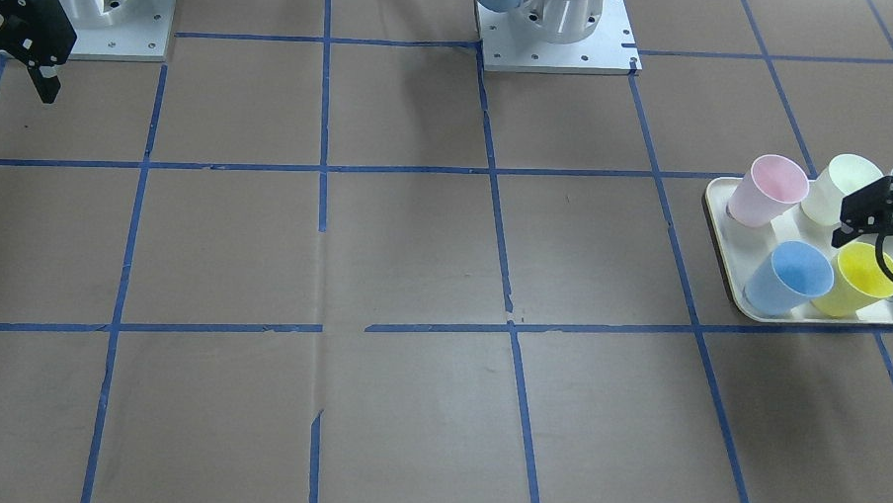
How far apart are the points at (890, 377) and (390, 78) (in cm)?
77.1
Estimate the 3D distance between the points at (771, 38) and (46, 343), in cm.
119.2
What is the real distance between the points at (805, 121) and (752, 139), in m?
0.099
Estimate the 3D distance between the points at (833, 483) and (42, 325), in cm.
94.3
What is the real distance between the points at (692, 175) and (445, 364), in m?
0.470
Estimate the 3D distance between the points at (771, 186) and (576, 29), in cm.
37.0
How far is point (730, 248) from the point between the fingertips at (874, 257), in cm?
20.9
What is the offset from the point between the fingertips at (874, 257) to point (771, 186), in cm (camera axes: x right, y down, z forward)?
0.7, -8.7, 20.4
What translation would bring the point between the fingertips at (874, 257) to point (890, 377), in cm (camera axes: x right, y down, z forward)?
11.2, 15.6, 12.7
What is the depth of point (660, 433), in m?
0.805
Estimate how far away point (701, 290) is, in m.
0.902
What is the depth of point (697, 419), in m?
0.822
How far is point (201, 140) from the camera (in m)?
0.987
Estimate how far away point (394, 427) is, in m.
0.797
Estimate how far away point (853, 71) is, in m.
1.104
